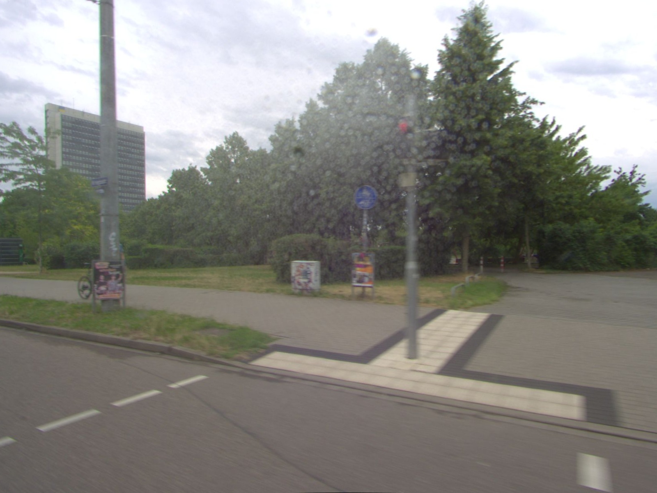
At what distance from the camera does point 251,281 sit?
1737 centimetres

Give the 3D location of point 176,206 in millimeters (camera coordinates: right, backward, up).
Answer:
(-22605, -61274, 5670)

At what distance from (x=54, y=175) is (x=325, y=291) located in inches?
762

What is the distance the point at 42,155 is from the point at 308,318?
75.5 ft

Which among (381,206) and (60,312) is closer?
(60,312)

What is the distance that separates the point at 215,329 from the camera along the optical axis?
24.9ft

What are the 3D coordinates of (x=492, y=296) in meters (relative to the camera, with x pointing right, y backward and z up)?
(4.52, -10.88, -1.33)

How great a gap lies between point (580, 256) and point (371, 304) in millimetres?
16614

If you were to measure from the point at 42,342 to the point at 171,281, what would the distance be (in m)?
10.5

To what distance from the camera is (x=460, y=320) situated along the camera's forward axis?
25.5 ft

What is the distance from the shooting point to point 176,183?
6522 cm

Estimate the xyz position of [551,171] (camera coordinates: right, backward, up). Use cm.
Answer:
(1417, -2513, 458)

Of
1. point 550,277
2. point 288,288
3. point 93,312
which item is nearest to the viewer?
point 93,312

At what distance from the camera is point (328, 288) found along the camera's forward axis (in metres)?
13.9

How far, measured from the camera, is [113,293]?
9882 mm

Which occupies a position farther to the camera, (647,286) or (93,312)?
(647,286)

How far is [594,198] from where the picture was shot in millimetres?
26722

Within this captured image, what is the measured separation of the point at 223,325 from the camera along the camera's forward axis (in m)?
7.84

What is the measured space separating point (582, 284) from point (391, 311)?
1089 cm

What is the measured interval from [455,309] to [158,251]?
2773cm

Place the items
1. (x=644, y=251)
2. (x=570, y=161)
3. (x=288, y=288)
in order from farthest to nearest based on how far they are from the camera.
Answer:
(x=570, y=161) > (x=644, y=251) > (x=288, y=288)

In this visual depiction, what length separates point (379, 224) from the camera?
2118 centimetres

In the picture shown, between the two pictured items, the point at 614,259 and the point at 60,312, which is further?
the point at 614,259
